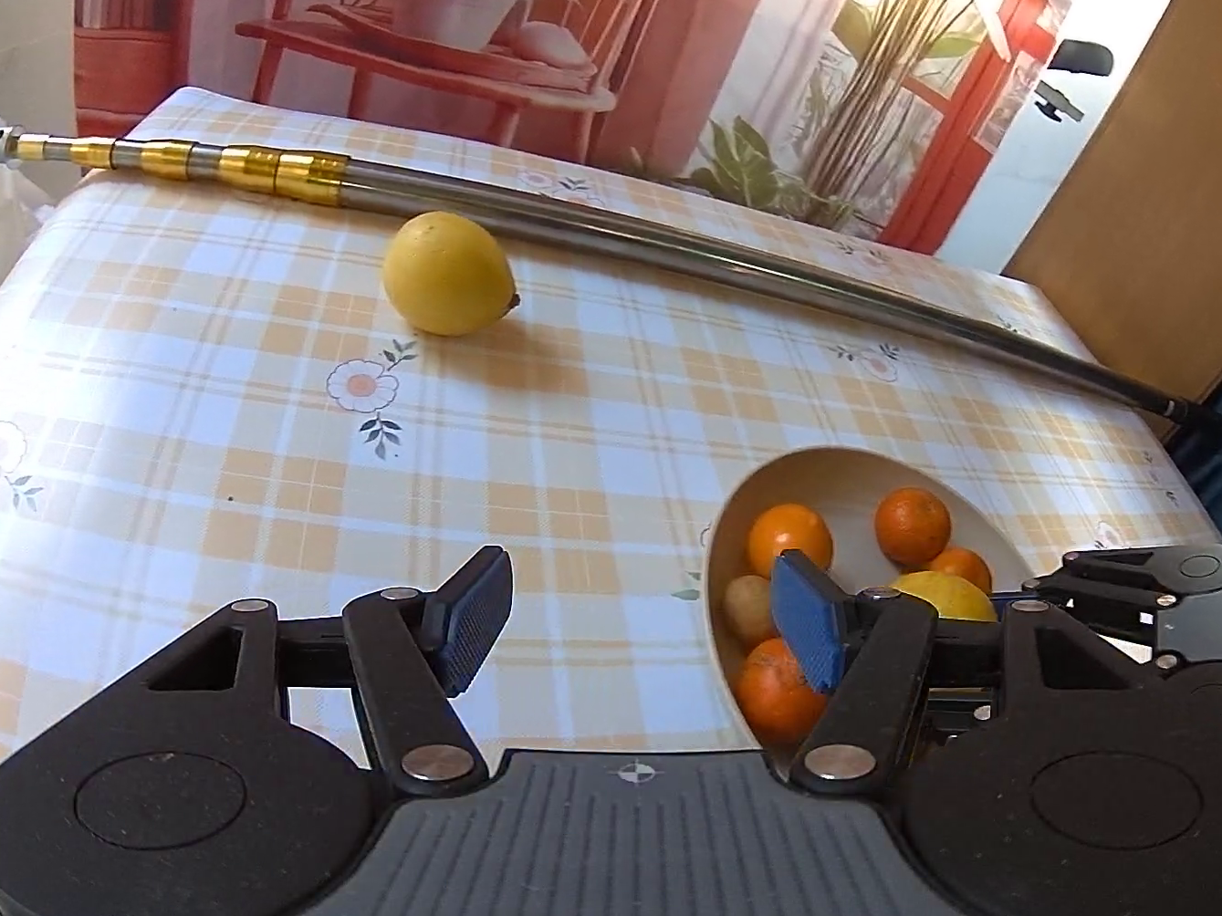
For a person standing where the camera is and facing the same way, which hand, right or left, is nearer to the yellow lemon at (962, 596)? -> right
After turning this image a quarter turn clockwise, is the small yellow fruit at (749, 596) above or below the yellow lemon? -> above
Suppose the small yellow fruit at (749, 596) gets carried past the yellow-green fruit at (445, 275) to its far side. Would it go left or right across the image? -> left
